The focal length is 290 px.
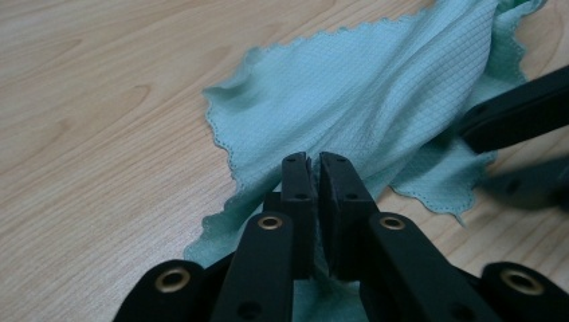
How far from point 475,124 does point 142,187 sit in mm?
133

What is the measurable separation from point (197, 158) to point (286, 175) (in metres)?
0.059

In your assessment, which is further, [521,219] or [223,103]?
[223,103]

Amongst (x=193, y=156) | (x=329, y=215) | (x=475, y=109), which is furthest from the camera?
(x=193, y=156)

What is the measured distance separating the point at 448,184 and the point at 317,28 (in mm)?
118

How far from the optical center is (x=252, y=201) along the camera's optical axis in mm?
102

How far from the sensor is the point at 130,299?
5.2 cm

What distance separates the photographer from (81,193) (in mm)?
122

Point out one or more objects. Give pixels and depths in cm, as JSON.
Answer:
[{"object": "cloth", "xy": [375, 94], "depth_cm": 10.4}]

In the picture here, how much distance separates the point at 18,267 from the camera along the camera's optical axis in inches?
4.22

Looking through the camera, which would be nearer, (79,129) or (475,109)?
(475,109)

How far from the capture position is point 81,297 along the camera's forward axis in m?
0.102

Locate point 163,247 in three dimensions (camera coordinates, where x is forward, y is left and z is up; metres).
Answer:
(0.110, 0.046, -0.033)

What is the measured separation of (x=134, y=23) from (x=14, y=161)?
0.351ft

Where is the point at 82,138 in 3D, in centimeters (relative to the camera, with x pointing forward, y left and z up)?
(13.8, 9.6, 1.1)

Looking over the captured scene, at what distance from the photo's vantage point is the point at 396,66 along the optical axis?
0.138 m

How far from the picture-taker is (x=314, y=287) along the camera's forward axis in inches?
3.44

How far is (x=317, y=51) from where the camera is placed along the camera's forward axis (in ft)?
0.540
